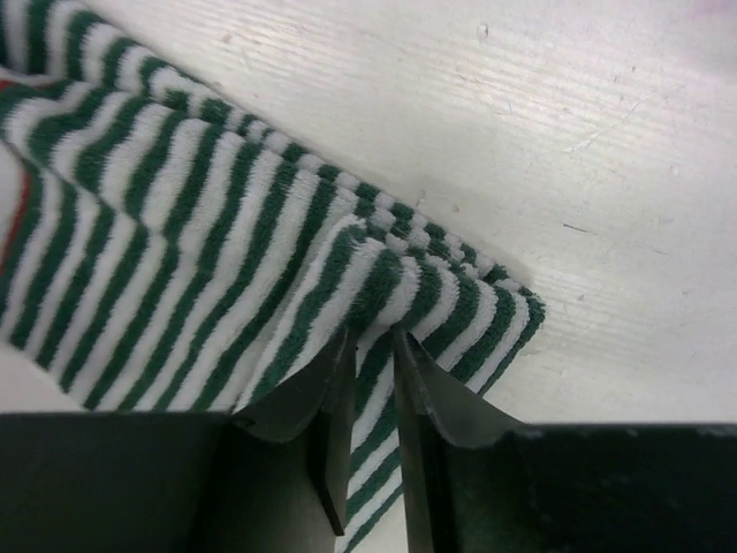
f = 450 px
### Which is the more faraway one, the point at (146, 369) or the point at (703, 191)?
the point at (146, 369)

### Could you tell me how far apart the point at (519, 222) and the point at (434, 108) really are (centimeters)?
5.6 centimetres

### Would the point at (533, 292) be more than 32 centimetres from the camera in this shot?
no

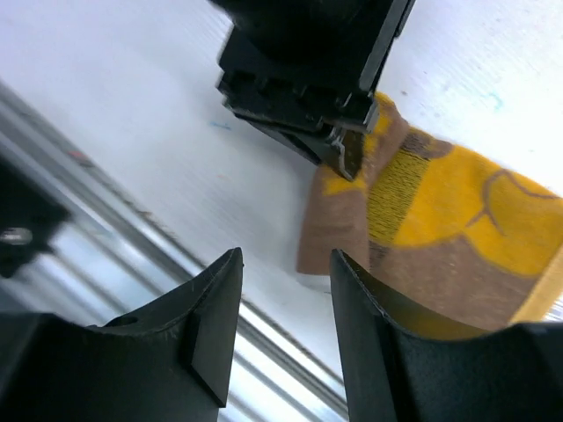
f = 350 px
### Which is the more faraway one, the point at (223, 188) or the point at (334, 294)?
the point at (223, 188)

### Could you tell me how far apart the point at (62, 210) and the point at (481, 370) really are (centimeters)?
28.7 centimetres

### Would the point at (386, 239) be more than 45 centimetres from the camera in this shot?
no

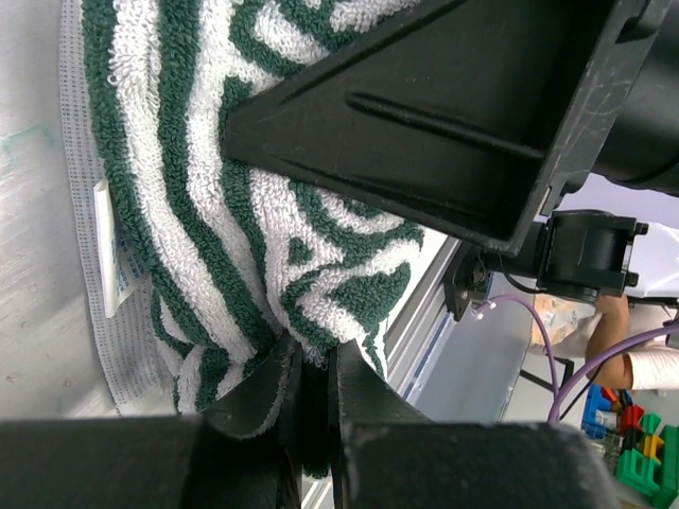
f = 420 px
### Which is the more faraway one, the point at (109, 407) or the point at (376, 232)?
the point at (109, 407)

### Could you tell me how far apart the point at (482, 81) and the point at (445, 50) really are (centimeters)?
1.2 centimetres

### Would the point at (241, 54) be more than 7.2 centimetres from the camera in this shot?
yes

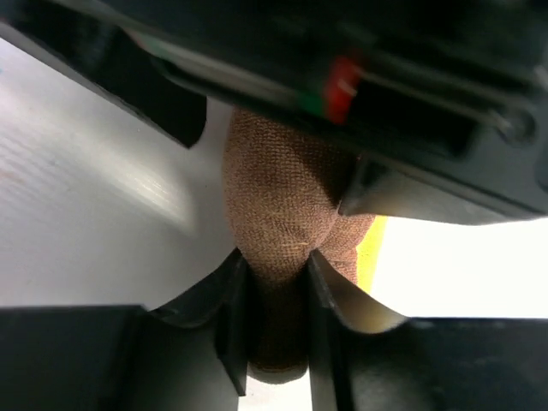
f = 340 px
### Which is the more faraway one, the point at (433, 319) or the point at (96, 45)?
the point at (96, 45)

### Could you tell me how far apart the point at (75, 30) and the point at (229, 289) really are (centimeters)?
6.9 centimetres

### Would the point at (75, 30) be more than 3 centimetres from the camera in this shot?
yes

